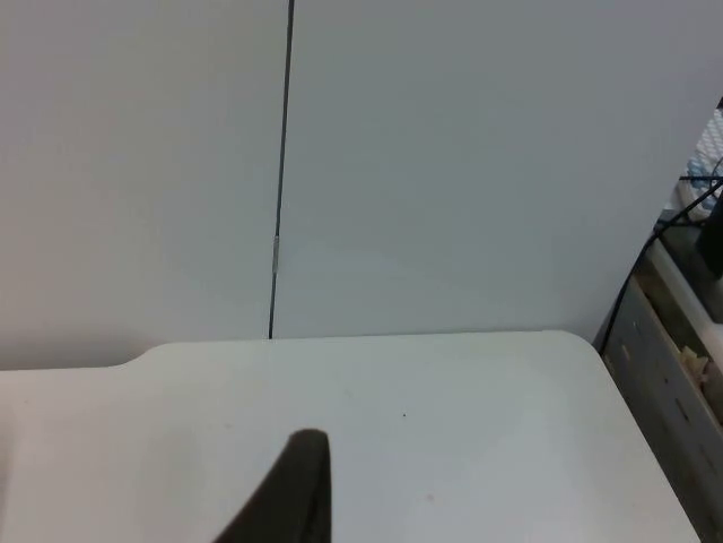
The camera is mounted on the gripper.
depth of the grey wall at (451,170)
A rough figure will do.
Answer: The grey wall at (451,170) sits about 0.65 m away.
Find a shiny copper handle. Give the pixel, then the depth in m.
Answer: I don't see a shiny copper handle.
